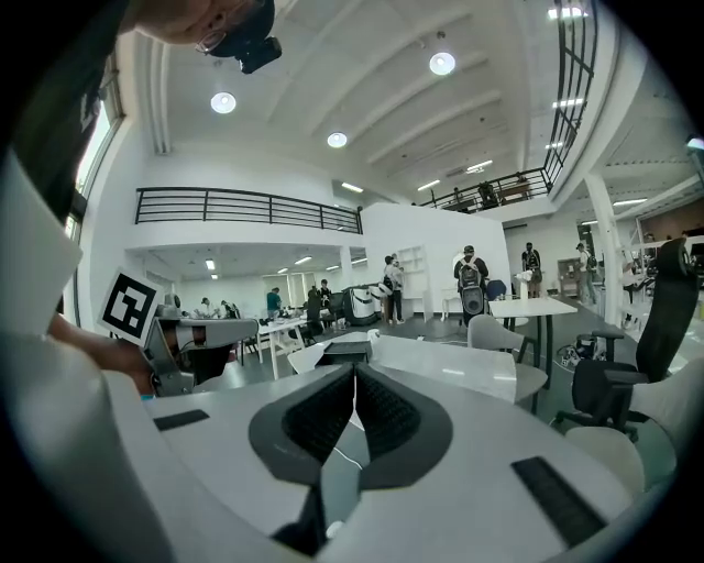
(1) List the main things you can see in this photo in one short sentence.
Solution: A black two-fingered gripper, white tables, chairs, several people, a square black-and-white marker, railings and ceiling lights are in view.
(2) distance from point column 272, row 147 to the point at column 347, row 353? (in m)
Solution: 5.76 m
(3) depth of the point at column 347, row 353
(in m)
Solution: 0.84 m
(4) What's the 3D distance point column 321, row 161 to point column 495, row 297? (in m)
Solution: 6.40 m
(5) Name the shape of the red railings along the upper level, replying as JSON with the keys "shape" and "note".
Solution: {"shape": "horizontal bars between upright posts", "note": "The railings are black, not red."}
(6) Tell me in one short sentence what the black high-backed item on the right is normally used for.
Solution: It is an office chair, normally used for sitting at a desk.
